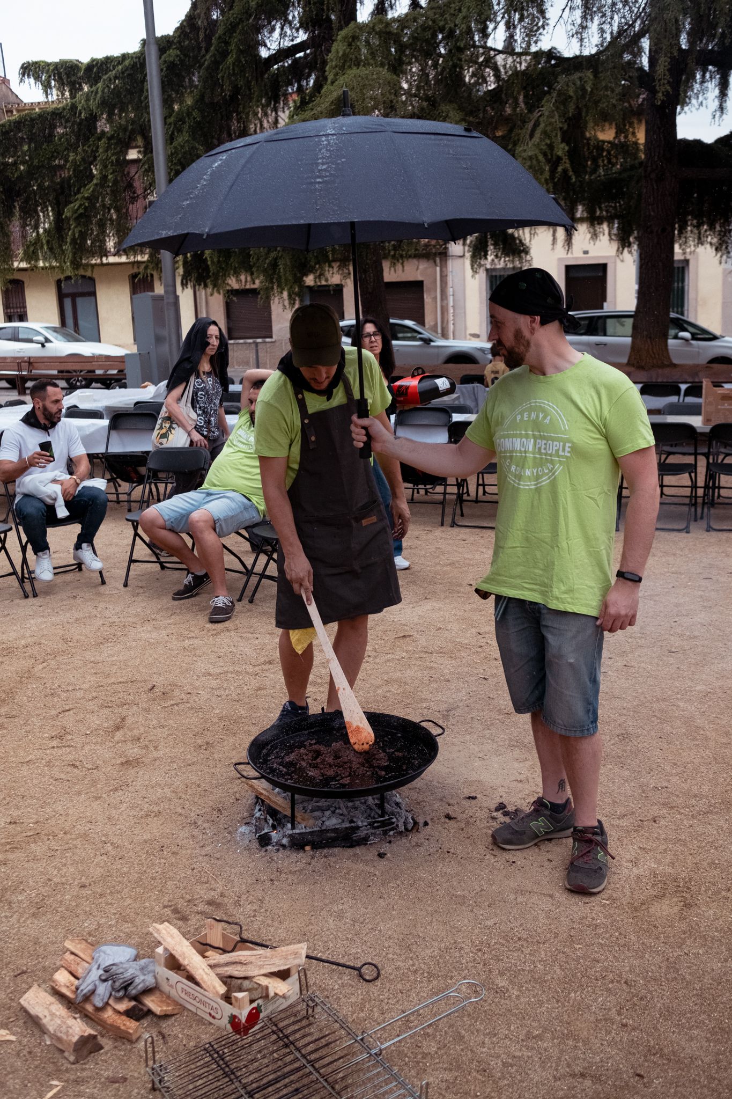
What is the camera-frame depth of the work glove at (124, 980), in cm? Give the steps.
Edges: (99, 977), (155, 970)
Physical size across the view: about 15.3 cm
Size in the image = sqrt((155 - 99)^2 + (977 - 970)^2) = 56 px
Focal length: about 1050 px
Depth = focal length * physical size / size in the image = 1050 * 15.3 / 56 = 286.9 cm
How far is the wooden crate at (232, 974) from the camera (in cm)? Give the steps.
Edges: (153, 955), (300, 994)
Physical size across the view: about 39.1 cm
Size in the image = sqrt((300 - 153)^2 + (994 - 955)^2) = 152 px
Depth = focal length * physical size / size in the image = 1050 * 39.1 / 152 = 270.1 cm
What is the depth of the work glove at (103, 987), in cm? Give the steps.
Edges: (116, 944), (78, 1003)
Physical size across the view: about 19.1 cm
Size in the image = sqrt((116 - 78)^2 + (1003 - 944)^2) = 70 px
Depth = focal length * physical size / size in the image = 1050 * 19.1 / 70 = 286.5 cm
